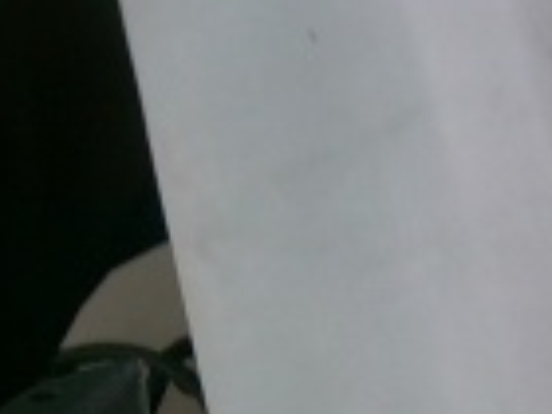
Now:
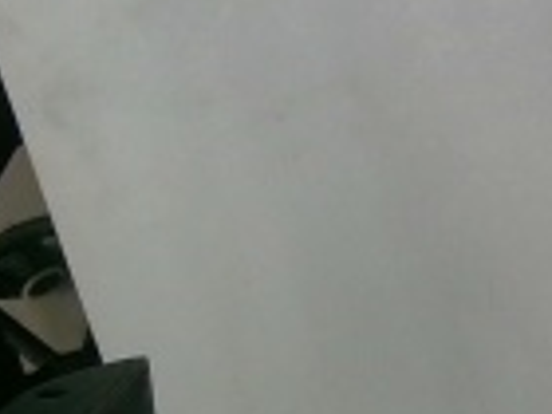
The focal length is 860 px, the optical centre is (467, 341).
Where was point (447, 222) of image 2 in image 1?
[508, 353]
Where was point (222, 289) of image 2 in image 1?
[322, 393]
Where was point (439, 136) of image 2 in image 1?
[506, 286]
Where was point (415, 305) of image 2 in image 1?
out of view
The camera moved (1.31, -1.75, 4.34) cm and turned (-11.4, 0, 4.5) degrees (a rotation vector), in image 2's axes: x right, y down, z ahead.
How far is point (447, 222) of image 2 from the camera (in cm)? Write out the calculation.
In image 1: (508, 353)
Lens distortion: small
With the camera's turn undone = (508, 353) rotated by (11.4, 0, -4.5) degrees = (503, 177)
Shift in x = 503 - 447 = 56 px
Pixels from centre = 503 - 467 = 36 px
Depth = (focal length × move right - pixels from centre × move ahead) / shift = (860 × 1.31 - 36 × 4.34) / 56 = (1126.6 - 156.24) / 56 = 970.36 / 56 = 17.3 cm
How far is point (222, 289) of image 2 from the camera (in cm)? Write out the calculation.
In image 1: (322, 393)
Lens distortion: small
With the camera's turn undone = (322, 393) rotated by (11.4, 0, -4.5) degrees = (319, 233)
Shift in x = 319 - 222 = 97 px
Pixels from centre = 319 - 467 = -148 px
Depth = (focal length × move right - pixels from centre × move ahead) / shift = (860 × 1.31 - (-148) × 4.34) / 97 = (1126.6 - (-642.32)) / 97 = 1768.92 / 97 = 18.2 cm
